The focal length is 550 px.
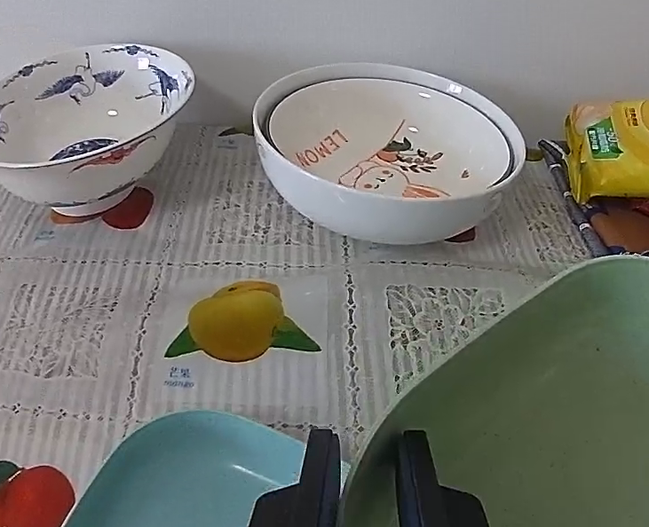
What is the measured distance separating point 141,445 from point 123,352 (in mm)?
82

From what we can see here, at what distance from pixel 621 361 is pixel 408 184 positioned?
28.3cm

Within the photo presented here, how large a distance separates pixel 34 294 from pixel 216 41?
10.29 inches

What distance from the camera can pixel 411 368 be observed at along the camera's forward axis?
12.22 inches

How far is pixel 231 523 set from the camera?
0.228 m

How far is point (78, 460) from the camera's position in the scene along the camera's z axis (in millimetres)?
252

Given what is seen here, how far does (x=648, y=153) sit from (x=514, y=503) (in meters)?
0.372

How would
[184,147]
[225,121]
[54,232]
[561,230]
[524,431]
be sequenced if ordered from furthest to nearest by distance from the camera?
[225,121], [184,147], [561,230], [54,232], [524,431]

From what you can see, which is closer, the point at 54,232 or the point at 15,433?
the point at 15,433

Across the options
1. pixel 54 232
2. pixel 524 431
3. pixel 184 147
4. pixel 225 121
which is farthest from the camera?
pixel 225 121

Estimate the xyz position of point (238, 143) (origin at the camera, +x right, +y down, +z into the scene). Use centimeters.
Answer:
(-7.5, -10.5, 46.4)

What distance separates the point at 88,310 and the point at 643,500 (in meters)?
0.312

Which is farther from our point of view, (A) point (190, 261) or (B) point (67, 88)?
(B) point (67, 88)

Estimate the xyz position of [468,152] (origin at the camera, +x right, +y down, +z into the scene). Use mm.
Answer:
(113, -90, 421)

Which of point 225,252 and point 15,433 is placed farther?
point 225,252

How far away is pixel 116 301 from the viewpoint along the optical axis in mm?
328

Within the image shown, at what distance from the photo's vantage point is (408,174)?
0.424 metres

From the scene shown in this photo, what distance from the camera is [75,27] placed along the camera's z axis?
42.1 centimetres

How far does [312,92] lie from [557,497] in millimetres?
370

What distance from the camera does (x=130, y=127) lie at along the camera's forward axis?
0.430m

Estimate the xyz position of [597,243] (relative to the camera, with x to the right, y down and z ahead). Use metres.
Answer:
(0.218, -0.019, 0.400)

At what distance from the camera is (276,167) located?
1.124 feet

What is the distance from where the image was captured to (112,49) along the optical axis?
417 mm
